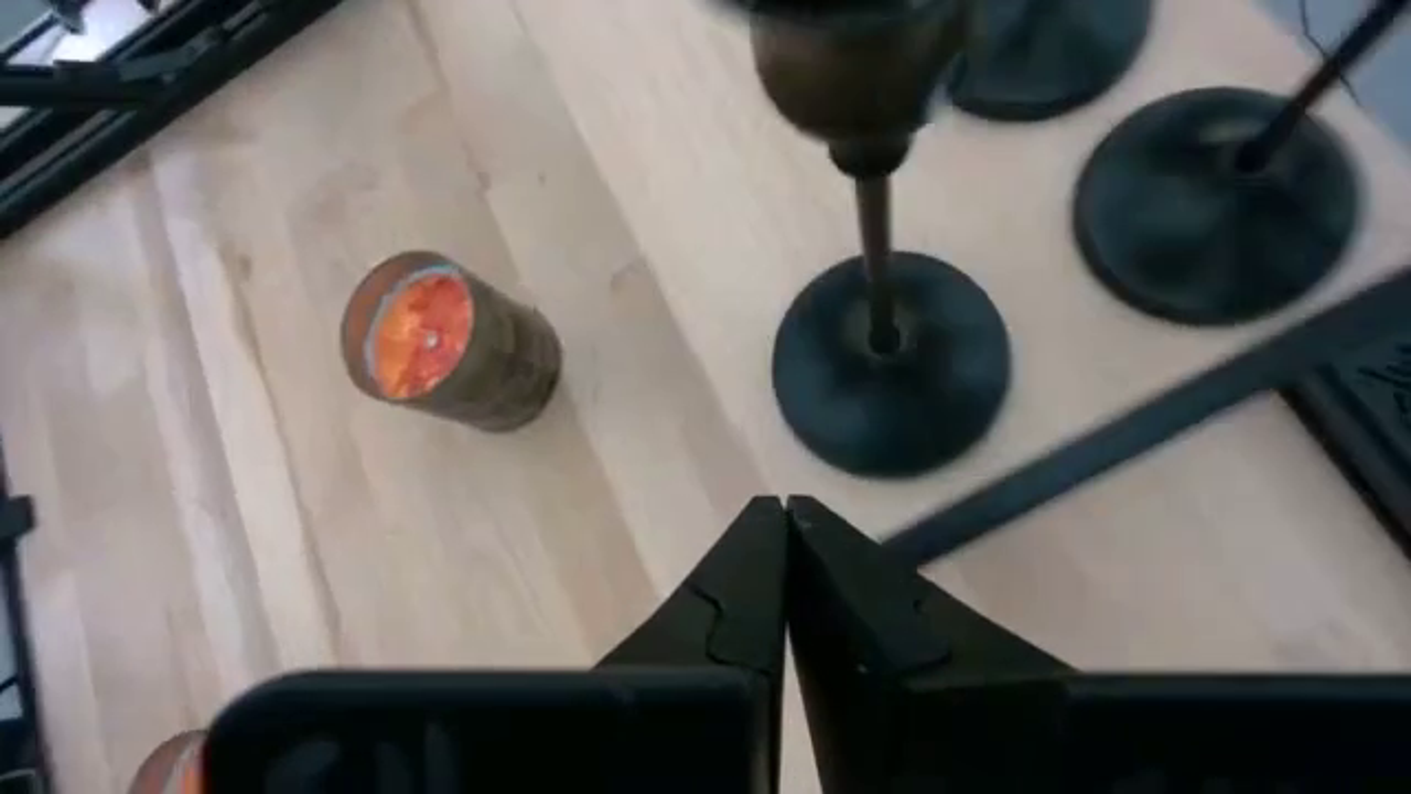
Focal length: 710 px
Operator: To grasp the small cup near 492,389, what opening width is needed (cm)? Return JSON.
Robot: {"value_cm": 6.8}
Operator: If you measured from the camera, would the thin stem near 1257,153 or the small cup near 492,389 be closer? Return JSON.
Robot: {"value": "thin stem"}
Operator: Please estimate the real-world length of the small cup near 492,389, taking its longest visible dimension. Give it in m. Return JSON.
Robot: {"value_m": 0.112}
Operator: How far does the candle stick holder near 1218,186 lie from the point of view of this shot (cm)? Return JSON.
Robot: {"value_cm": 18.1}
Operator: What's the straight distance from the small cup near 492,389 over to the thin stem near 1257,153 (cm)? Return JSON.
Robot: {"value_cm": 31.4}
